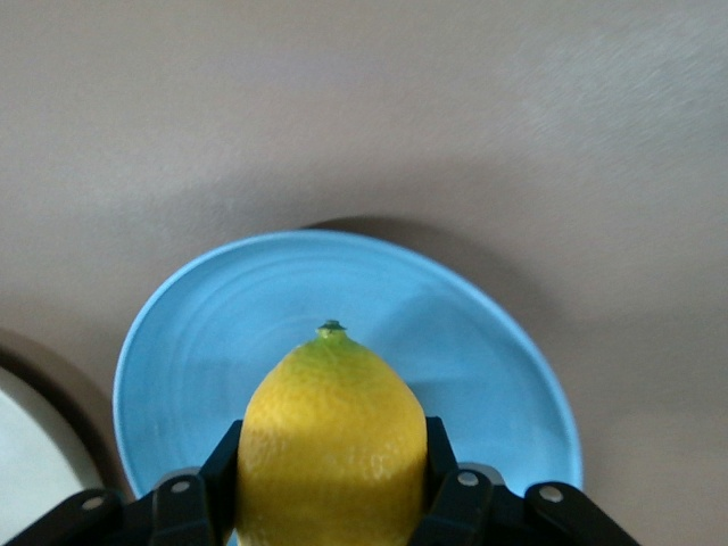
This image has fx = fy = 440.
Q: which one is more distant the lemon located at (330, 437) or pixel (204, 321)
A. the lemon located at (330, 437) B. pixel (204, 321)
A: B.
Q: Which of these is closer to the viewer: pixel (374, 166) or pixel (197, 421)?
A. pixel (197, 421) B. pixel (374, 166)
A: B.
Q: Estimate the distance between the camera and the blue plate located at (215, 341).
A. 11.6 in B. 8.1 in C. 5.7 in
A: B.
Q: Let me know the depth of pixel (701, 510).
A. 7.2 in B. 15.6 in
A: A.
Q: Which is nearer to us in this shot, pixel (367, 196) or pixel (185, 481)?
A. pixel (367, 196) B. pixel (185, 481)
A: B.
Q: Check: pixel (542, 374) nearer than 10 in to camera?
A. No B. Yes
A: B.
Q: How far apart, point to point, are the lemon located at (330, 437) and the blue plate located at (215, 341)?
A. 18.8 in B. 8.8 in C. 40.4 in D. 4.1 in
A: D.
